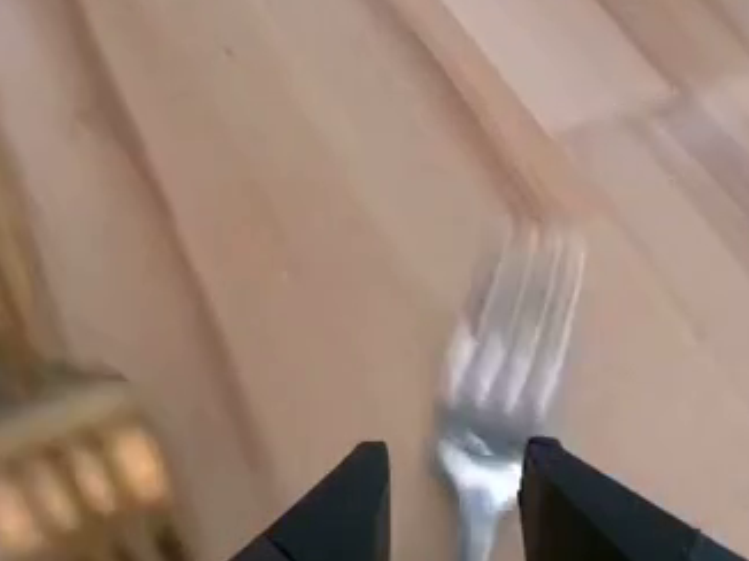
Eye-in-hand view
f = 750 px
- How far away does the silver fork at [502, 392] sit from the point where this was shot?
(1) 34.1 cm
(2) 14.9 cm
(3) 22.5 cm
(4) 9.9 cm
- (2)
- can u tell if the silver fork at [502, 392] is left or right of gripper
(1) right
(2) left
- (1)
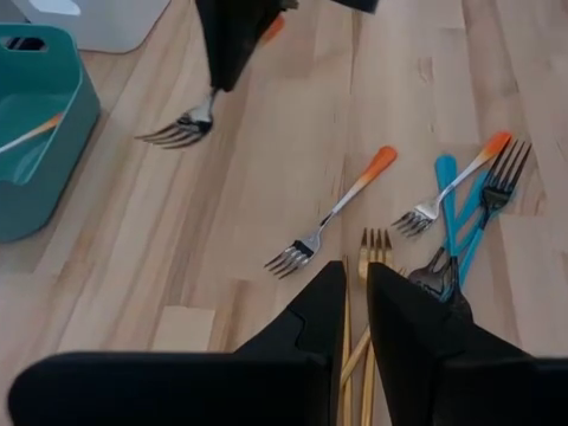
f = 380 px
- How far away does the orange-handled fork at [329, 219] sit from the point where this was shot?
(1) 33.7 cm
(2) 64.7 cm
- (1)
